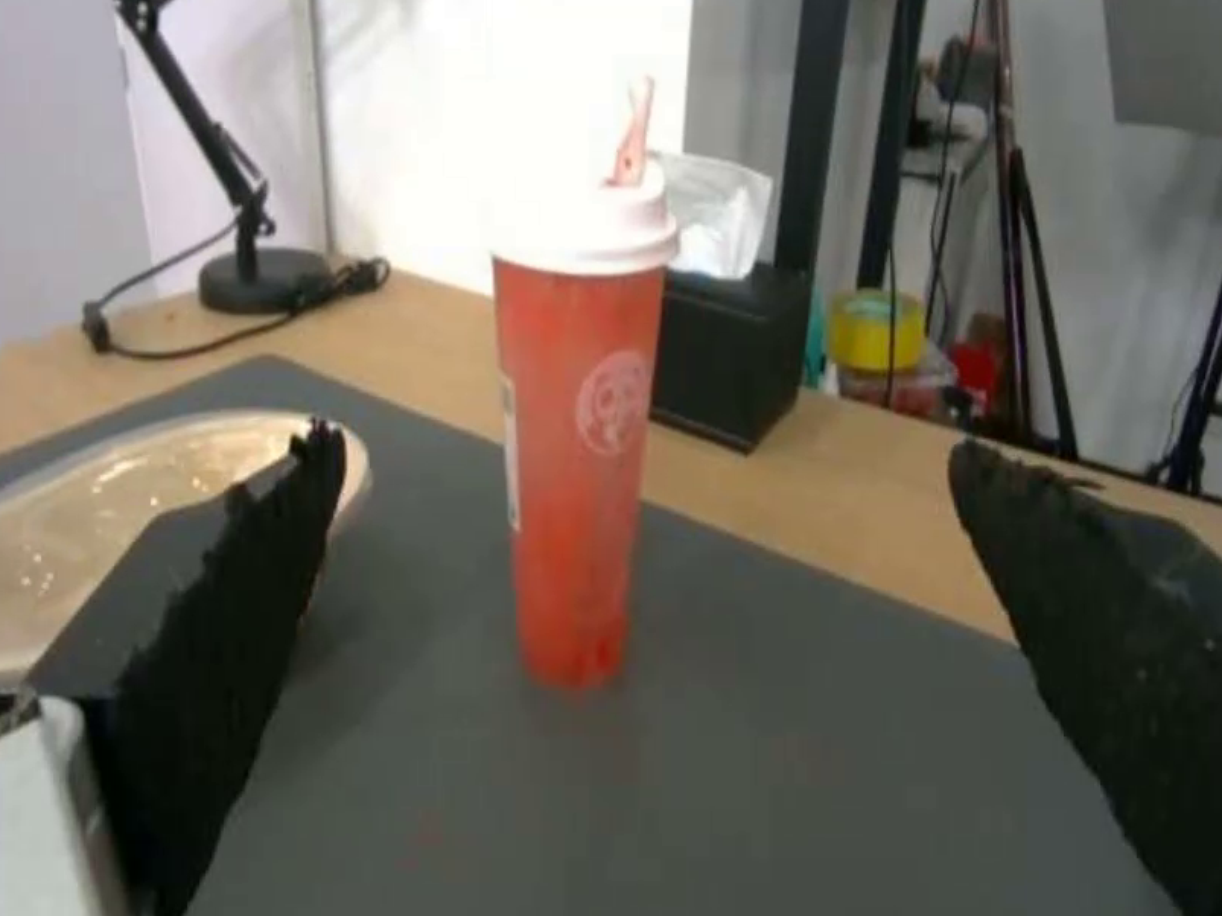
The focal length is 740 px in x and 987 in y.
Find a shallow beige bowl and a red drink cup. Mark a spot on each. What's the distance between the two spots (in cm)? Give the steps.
Shallow beige bowl: pixel (58, 525), depth ~ 37.5 cm
Red drink cup: pixel (579, 445), depth ~ 32.9 cm
Gap across the image ~ 26.7 cm
Depth gap = 37.5 - 32.9 = 4.6 cm
Straight-line distance = sqrt(gap across the image**2 + depth gap**2) = sqrt(26.7**2 + 4.6**2) = 27.1 cm
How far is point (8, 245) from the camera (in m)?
1.01
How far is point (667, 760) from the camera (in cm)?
36.0
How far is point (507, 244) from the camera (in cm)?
31.0
